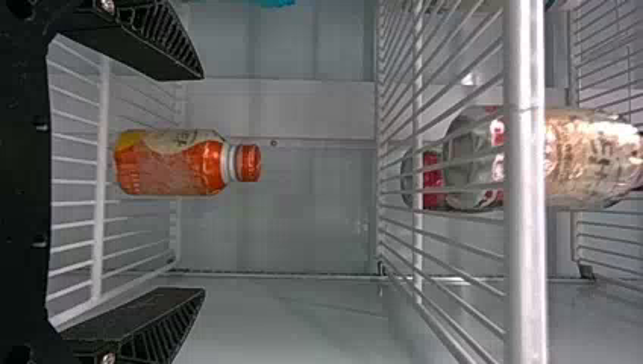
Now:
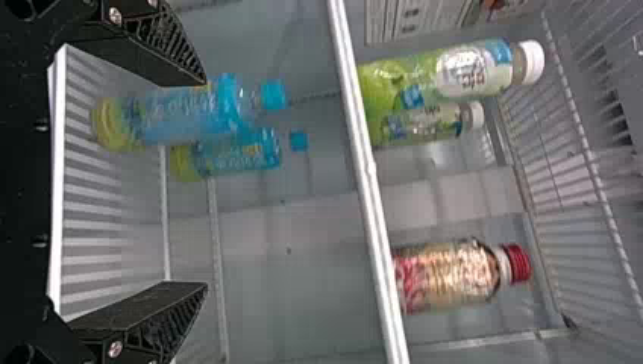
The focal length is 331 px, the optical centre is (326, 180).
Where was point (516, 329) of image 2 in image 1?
hidden
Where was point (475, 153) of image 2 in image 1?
hidden
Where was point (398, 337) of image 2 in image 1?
[537, 218]
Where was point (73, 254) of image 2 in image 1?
out of view
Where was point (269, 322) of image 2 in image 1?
[236, 224]
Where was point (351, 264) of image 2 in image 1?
[350, 171]
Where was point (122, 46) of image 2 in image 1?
on the gripper
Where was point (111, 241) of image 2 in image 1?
out of view
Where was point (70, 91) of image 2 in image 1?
out of view
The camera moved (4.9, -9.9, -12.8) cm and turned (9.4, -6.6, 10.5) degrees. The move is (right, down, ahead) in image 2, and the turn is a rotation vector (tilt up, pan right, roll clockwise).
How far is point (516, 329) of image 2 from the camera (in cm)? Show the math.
In image 1: hidden, so can't triangulate
Estimated depth ≈ 54.6 cm
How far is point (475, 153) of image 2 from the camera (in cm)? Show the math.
In image 1: hidden, so can't triangulate
Estimated depth ≈ 61.6 cm
